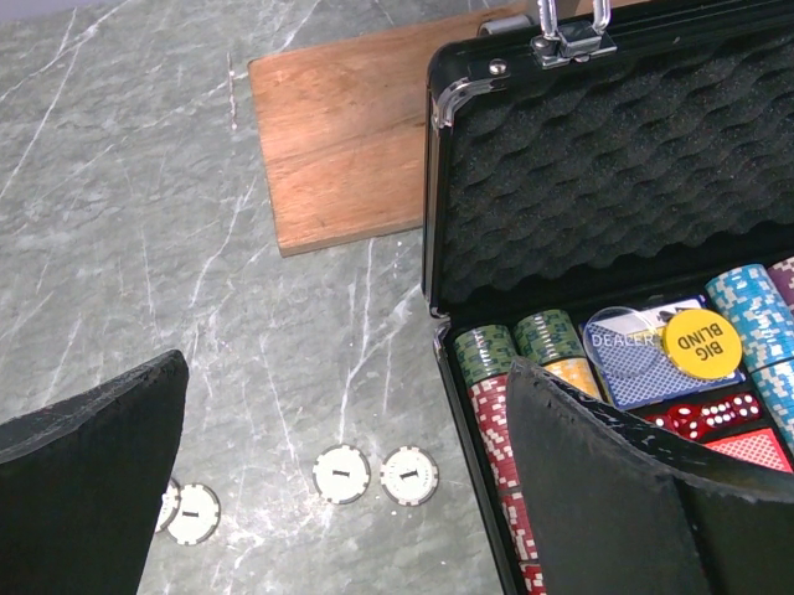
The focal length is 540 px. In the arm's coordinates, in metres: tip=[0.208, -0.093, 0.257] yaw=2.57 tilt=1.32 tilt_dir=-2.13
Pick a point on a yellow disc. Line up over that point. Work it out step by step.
Yellow disc: at (700, 337)
Going straight down, the gripper lands at: (375, 476)
Gap right in the image ≈ 0.223 m
Gap up in the image ≈ 0.085 m
Image right, in the arm's axes = (cos(yaw), sin(yaw)) = (cos(2.57), sin(2.57)) = (-0.841, 0.541)
Image up, in the arm's axes = (-sin(yaw), cos(yaw)) = (-0.541, -0.841)
Move = gap right × image right + gap up × image up = 0.223 × (-0.841, 0.541) + 0.085 × (-0.541, -0.841) = (-0.234, 0.049) m
Goal = tip + move = (0.208, -0.093) + (-0.234, 0.049) = (-0.026, -0.044) m
Length of the move = √((-0.234)² + 0.049²) = 0.239 m
Lined up to begin with (within 0.02 m)? 0.239 ≥ 0.02, so no
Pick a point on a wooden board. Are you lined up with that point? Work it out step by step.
Wooden board: at (338, 92)
Going straight down, the gripper lands at: (375, 476)
Gap right in the image ≈ -0.035 m
Gap up in the image ≈ 0.344 m
Image right, in the arm's axes = (cos(yaw), sin(yaw)) = (cos(2.57), sin(2.57)) = (-0.841, 0.541)
Image up, in the arm's axes = (-sin(yaw), cos(yaw)) = (-0.541, -0.841)
Move = gap right × image right + gap up × image up = -0.035 × (-0.841, 0.541) + 0.344 × (-0.541, -0.841) = (-0.157, -0.308) m
Goal = tip + move = (0.208, -0.093) + (-0.157, -0.308) = (0.051, -0.401) m
Length of the move = √((-0.157)² + (-0.308)²) = 0.346 m
Lined up (within 0.02 m)? 0.346 ≥ 0.02, so no
